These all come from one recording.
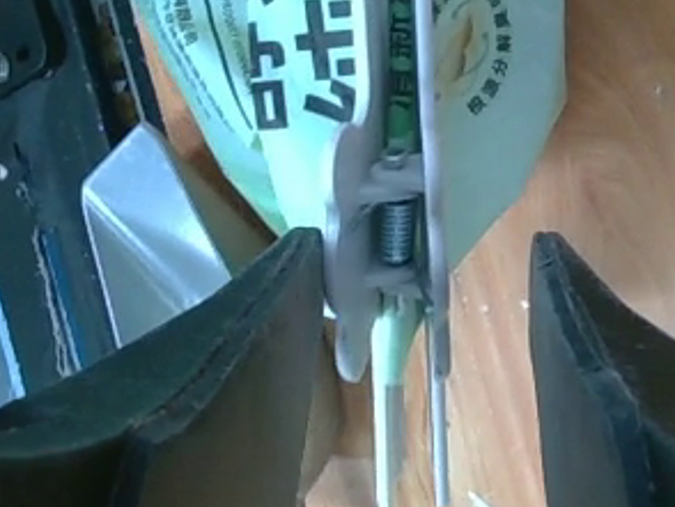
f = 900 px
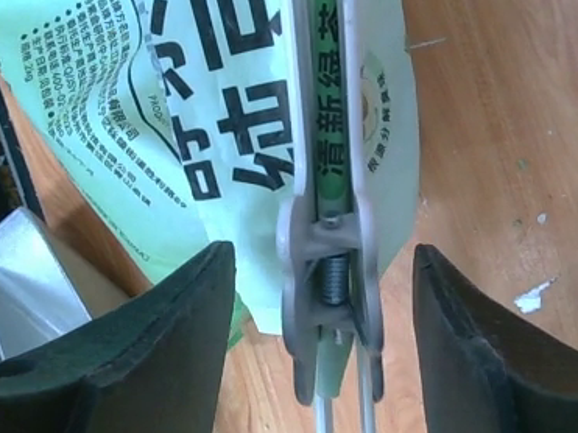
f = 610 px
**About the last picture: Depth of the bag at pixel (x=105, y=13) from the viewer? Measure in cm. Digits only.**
17.4

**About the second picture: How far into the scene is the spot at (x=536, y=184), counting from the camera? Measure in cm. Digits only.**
18.9

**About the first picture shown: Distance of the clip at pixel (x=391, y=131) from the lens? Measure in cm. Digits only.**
15.8

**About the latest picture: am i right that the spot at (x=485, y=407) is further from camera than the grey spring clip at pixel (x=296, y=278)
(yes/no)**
no

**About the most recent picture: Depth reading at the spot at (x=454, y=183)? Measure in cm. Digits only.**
20.3

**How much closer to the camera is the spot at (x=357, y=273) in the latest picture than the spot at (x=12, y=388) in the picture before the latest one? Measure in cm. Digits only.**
34.1

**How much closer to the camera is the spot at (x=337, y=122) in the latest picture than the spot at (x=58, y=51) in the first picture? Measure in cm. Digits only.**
25.7

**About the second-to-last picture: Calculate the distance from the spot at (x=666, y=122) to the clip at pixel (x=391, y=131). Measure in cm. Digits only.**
9.8

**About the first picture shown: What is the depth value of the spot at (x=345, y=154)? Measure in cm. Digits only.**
14.9

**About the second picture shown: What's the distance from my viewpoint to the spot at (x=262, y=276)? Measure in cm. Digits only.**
15.9

